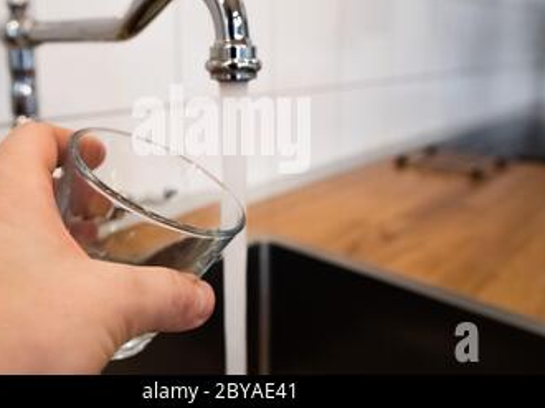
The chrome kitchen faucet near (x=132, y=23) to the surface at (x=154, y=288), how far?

226 millimetres.

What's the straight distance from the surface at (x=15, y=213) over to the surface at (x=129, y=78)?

402 millimetres.

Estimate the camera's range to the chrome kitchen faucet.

532 millimetres.

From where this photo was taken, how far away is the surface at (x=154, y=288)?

398 millimetres.

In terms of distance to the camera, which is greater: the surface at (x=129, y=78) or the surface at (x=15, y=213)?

The surface at (x=129, y=78).

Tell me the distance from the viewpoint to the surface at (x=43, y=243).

390 millimetres.

